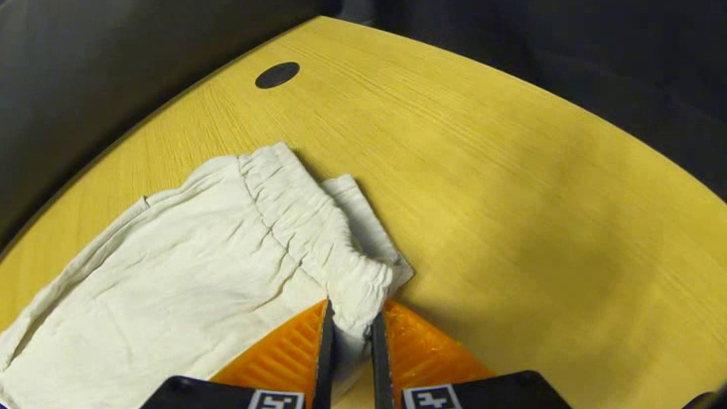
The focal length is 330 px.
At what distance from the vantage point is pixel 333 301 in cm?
13.3

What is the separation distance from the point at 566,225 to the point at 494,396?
130mm

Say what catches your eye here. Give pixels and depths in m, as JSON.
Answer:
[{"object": "gathered elastic waist", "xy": [306, 223], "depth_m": 0.171}, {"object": "trousers", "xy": [177, 293], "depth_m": 0.163}]

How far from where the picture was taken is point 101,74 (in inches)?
10.53

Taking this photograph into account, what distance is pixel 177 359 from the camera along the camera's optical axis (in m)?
0.131

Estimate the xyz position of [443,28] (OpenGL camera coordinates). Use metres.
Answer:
(0.173, 0.407, -0.549)

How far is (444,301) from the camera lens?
150 millimetres

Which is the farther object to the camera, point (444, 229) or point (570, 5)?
point (570, 5)

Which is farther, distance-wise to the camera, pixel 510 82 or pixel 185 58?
pixel 185 58

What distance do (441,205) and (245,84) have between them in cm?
29.0

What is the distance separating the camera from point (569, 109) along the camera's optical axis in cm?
20.5

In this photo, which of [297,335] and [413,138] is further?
[413,138]

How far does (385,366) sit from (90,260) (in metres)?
0.244

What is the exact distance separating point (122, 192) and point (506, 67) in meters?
0.662

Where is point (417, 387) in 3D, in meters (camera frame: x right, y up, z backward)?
(0.016, -0.059, -0.075)

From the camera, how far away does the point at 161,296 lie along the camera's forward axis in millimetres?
163

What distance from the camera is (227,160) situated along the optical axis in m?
0.215

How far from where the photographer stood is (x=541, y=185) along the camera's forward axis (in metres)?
0.173
